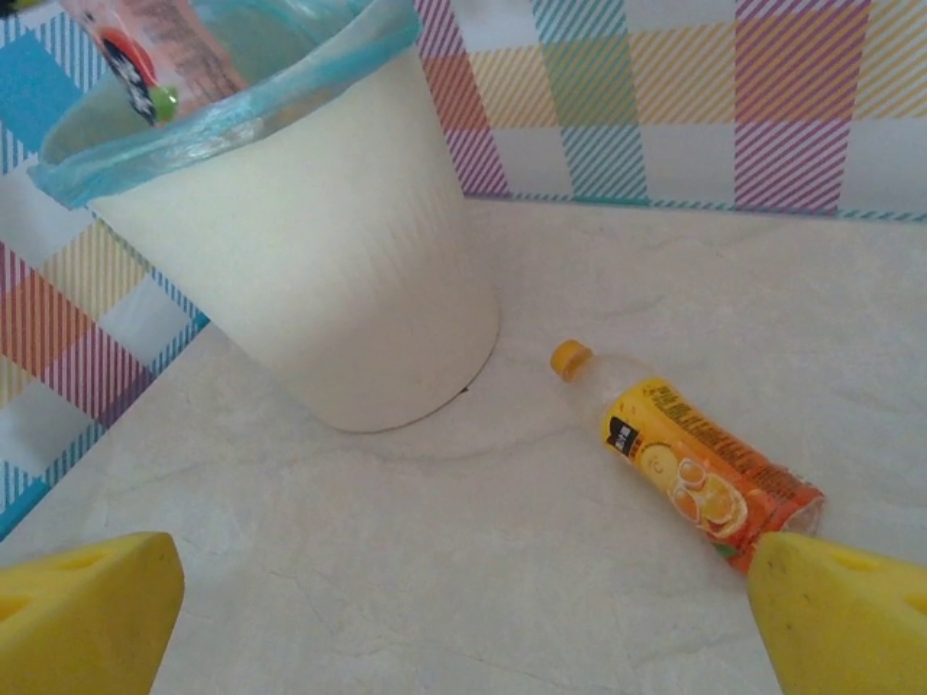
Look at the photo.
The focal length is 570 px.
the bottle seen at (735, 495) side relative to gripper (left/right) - Right.
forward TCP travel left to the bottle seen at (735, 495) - 0.179 m.
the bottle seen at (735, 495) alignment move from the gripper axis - 0.152 m right, 0.139 m down.
